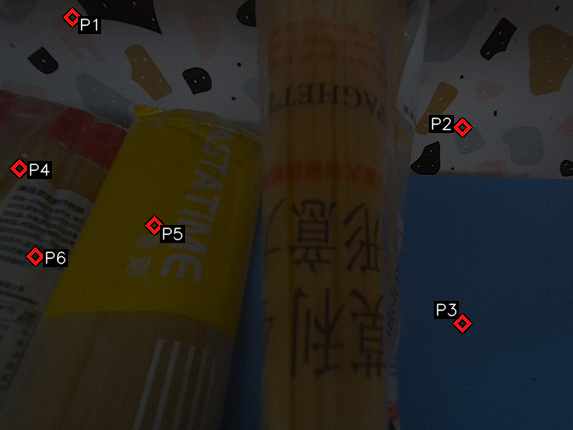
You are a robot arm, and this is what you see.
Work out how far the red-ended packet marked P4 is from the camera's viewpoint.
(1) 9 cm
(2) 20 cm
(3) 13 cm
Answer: 2
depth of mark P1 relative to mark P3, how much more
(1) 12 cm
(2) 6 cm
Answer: 1
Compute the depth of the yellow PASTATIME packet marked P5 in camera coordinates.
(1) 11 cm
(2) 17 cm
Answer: 2
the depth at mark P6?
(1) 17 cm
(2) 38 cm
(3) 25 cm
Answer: 1
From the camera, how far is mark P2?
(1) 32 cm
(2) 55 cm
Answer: 1
